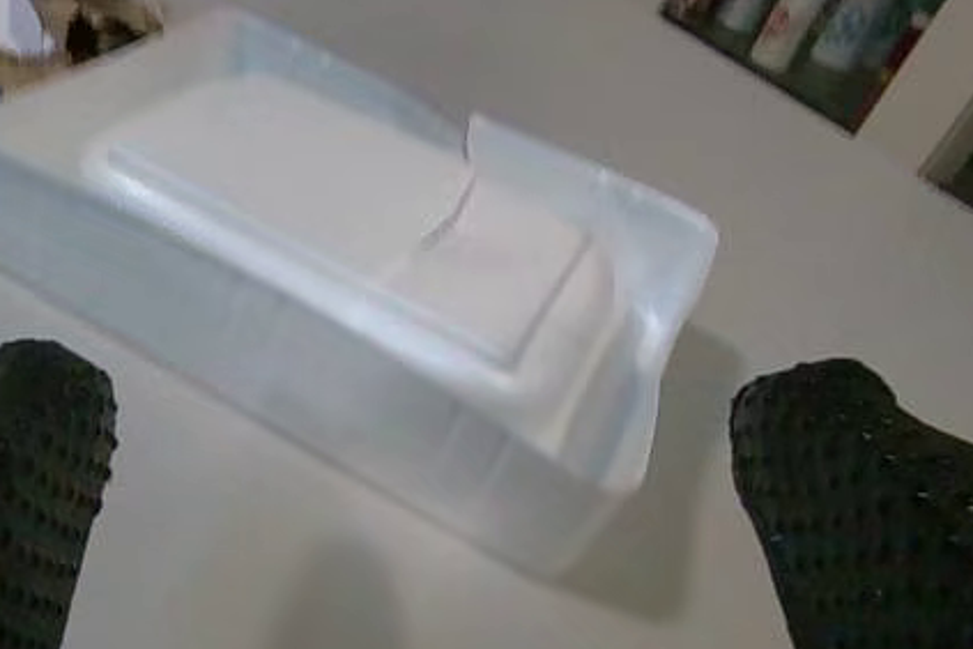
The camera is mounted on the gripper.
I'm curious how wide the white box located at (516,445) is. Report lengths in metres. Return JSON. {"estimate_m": 0.151}
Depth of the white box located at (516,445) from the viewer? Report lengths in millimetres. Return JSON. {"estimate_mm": 167}
